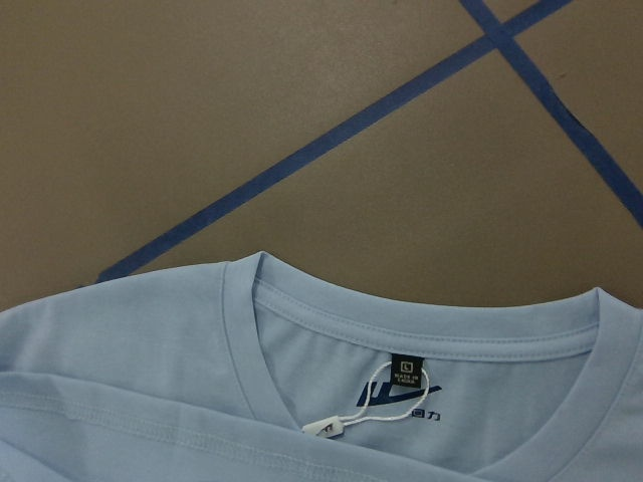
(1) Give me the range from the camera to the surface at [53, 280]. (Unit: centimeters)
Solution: About 26 centimeters
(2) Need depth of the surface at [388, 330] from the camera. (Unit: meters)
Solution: About 0.23 meters
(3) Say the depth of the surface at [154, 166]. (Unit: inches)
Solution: About 11 inches
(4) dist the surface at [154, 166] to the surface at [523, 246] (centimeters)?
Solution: About 20 centimeters
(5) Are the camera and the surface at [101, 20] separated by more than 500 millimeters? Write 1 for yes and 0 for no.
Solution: 0
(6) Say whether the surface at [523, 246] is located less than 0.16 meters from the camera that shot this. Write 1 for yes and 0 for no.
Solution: 0
